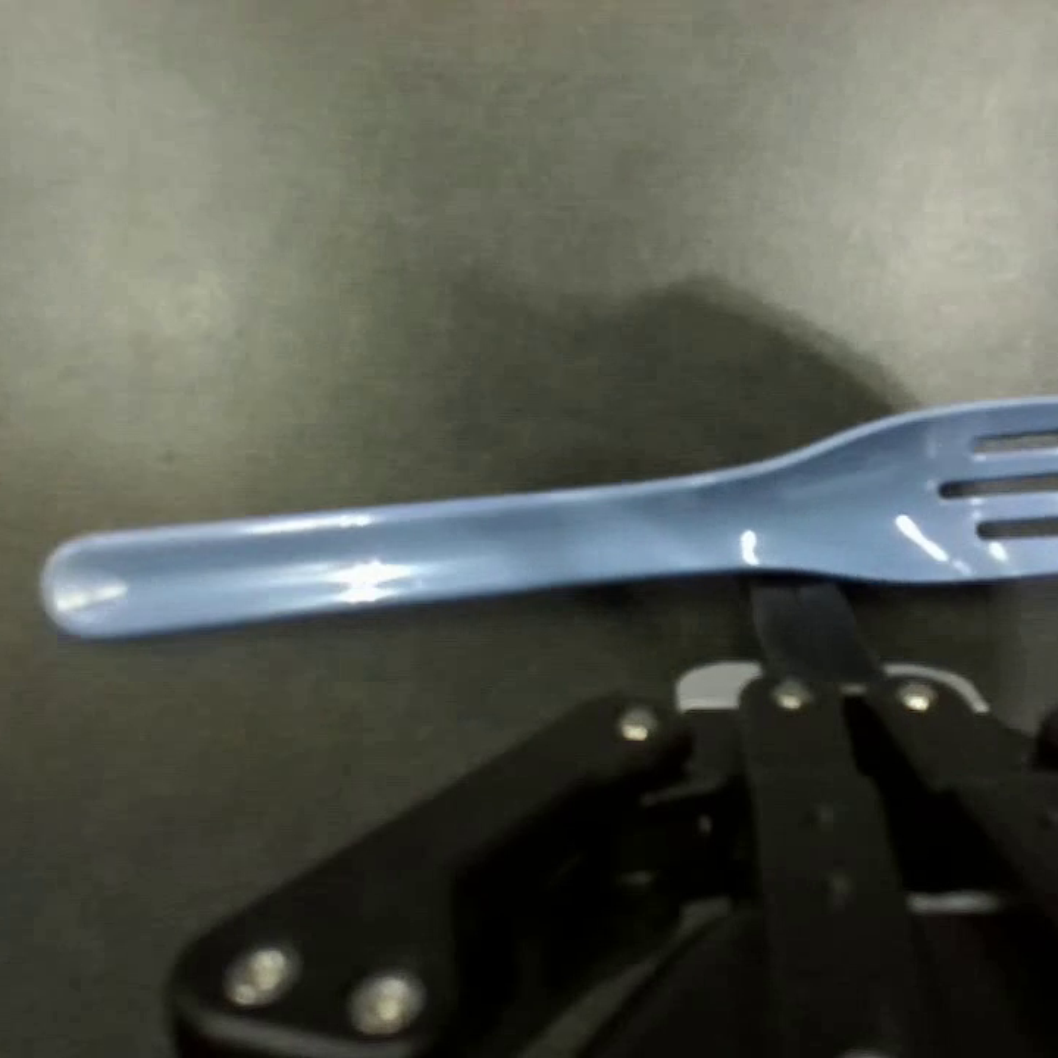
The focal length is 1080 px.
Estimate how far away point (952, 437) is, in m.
0.164
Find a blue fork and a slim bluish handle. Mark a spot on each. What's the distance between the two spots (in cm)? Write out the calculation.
Blue fork: at (842, 509), depth ≈ 16.6 cm
Slim bluish handle: at (137, 582), depth ≈ 18.1 cm
Offset across the image ≈ 11.6 cm
Depth offset = 18.1 - 16.6 = 1.5 cm
Straight-line distance = sqrt(offset across the image^2 + depth offset^2) = sqrt(11.6^2 + 1.5^2) = 11.7 cm
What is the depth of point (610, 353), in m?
0.173
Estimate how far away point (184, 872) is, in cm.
18.7
